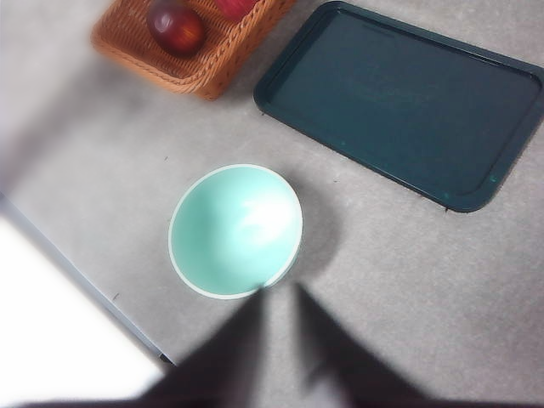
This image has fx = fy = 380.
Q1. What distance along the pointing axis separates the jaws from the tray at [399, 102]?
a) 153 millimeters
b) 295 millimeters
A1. b) 295 millimeters

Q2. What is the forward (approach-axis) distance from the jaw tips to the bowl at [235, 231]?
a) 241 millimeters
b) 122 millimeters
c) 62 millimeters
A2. a) 241 millimeters

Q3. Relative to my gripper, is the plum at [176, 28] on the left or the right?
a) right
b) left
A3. b) left

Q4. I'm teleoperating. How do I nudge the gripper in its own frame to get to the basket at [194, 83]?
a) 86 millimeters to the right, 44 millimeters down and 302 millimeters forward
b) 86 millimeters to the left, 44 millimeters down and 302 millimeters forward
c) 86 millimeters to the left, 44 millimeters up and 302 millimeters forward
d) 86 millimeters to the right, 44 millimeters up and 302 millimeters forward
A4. c) 86 millimeters to the left, 44 millimeters up and 302 millimeters forward

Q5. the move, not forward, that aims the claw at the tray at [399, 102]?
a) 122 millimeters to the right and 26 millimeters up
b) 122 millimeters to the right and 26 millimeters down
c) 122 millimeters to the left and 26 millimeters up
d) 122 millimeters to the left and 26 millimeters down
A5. a) 122 millimeters to the right and 26 millimeters up

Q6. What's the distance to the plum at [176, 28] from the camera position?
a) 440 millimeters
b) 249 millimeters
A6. a) 440 millimeters

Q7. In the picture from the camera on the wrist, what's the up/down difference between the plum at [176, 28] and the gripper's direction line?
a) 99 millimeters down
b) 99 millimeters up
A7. b) 99 millimeters up

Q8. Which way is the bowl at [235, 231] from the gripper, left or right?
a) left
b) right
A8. a) left

